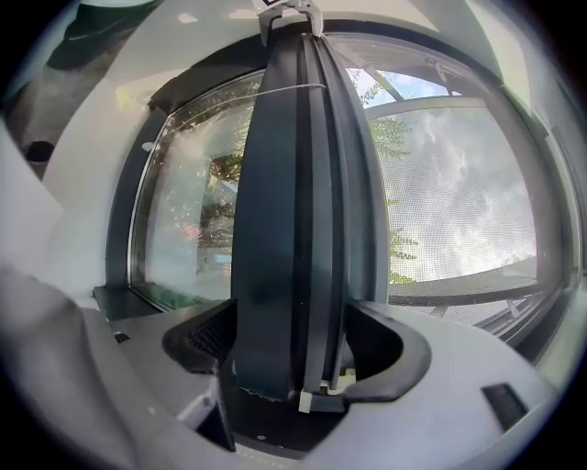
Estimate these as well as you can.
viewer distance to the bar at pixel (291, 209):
11.2 centimetres.
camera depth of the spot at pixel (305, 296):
10.9 centimetres.
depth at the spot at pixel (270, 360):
9.4 centimetres.
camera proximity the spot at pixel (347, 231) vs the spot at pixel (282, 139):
The spot at pixel (347, 231).
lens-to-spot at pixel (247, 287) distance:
11.7 centimetres.
